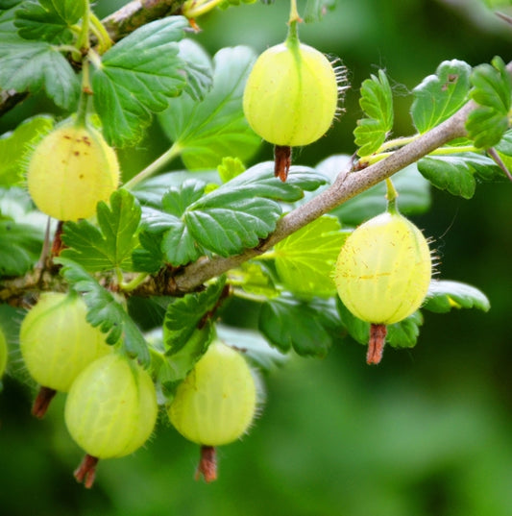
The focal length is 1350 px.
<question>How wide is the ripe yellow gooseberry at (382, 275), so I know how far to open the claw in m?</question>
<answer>0.016 m</answer>
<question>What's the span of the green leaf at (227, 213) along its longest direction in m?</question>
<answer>0.034 m end to end.</answer>
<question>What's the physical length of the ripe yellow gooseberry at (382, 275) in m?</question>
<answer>I'd guess 0.027 m.</answer>
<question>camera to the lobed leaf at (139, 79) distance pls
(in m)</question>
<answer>About 0.247 m.</answer>
